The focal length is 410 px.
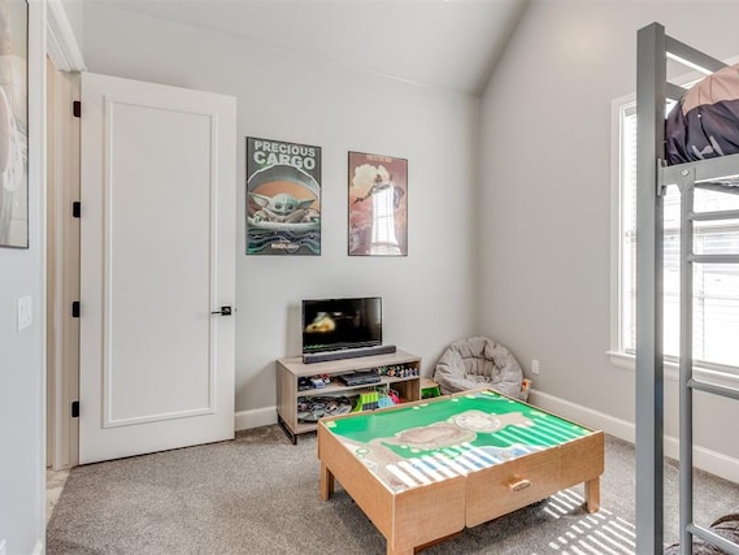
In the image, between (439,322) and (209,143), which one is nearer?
(209,143)

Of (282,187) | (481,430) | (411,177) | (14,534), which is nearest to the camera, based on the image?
(14,534)

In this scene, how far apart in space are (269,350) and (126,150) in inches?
64.6

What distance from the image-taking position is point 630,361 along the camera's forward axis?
274cm

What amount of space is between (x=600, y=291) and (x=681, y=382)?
222cm

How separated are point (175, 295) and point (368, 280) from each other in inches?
59.1

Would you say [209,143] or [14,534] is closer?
[14,534]

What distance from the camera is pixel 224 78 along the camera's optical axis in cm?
297

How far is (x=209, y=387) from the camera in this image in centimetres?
280

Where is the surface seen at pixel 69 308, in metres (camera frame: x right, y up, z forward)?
(-1.80, -0.19, 2.49)

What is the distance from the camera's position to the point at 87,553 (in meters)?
1.77

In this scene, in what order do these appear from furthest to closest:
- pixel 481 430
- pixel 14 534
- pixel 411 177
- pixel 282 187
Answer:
1. pixel 411 177
2. pixel 282 187
3. pixel 481 430
4. pixel 14 534

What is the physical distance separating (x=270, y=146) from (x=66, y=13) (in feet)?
4.30

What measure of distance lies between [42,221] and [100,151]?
0.98m

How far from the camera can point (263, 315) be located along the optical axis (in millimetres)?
3105

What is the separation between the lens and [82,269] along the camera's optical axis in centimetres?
249

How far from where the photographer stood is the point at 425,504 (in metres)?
1.54

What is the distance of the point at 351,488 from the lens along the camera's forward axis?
1799mm

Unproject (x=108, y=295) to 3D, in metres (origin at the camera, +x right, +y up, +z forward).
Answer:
(-1.60, -0.11, 2.54)

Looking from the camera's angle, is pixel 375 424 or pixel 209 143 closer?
pixel 375 424

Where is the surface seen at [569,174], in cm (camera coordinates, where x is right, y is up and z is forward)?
(155, 80, 314)

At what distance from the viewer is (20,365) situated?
4.82ft

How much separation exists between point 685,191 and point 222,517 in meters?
2.23
